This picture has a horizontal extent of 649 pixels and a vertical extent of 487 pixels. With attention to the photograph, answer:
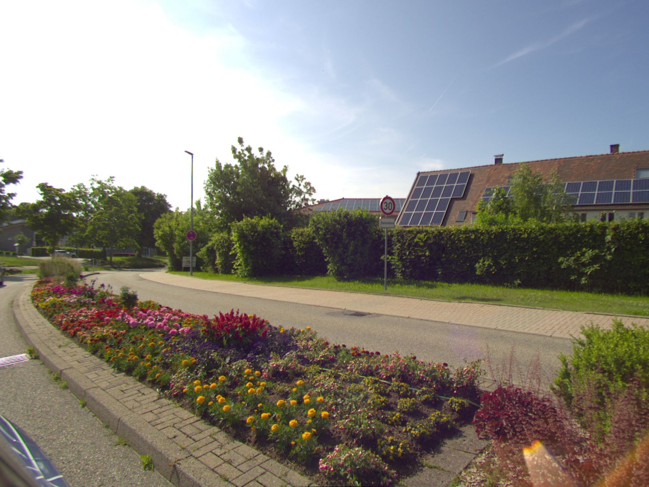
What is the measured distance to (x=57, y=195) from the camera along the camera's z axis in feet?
151

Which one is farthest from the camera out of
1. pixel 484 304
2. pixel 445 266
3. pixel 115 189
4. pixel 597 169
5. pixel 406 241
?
pixel 115 189

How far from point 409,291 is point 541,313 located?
4199 mm

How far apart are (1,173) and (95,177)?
47860 millimetres

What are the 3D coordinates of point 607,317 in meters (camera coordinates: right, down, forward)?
(5.79, 1.47, 8.04)

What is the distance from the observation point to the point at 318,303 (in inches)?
468

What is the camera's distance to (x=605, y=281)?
1188cm

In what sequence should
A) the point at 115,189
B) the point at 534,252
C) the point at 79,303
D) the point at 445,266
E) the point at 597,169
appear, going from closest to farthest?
the point at 79,303, the point at 534,252, the point at 445,266, the point at 597,169, the point at 115,189

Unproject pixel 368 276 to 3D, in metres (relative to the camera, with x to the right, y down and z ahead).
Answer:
(2.05, 1.47, 18.72)

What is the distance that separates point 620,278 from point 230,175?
21308 millimetres

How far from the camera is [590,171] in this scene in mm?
29819

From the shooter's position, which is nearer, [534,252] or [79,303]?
[79,303]

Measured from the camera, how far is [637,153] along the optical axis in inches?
1132

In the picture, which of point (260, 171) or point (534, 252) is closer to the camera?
point (534, 252)

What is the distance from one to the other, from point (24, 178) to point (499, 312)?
127 feet

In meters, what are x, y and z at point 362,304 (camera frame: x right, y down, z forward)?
(1.09, 1.68, 11.56)

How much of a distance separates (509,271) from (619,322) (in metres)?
6.28

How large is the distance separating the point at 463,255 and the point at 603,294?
467 centimetres

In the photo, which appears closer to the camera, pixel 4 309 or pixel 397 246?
pixel 4 309

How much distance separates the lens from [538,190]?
55.1 ft

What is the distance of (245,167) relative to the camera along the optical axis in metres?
25.7

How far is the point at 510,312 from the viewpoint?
914cm

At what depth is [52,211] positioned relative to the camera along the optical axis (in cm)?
4712
